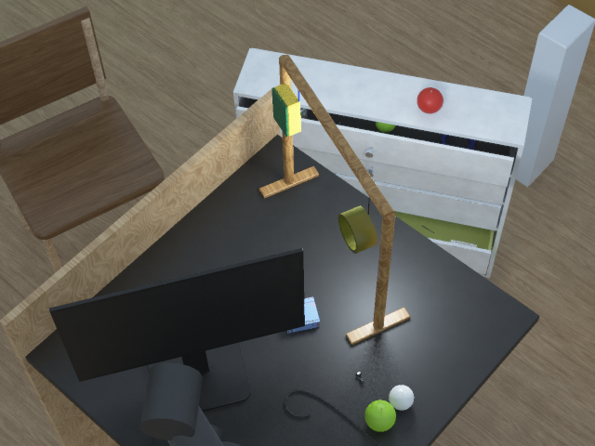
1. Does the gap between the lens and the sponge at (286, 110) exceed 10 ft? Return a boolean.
False
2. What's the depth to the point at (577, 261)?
Approximately 12.0 ft
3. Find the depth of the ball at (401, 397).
Approximately 7.9 ft
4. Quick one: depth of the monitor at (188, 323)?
Approximately 7.5 ft
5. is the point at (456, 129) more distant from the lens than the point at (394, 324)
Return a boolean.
True
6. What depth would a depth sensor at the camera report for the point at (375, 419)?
Approximately 7.8 ft
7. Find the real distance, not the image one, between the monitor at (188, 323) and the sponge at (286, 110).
Approximately 1.8 ft
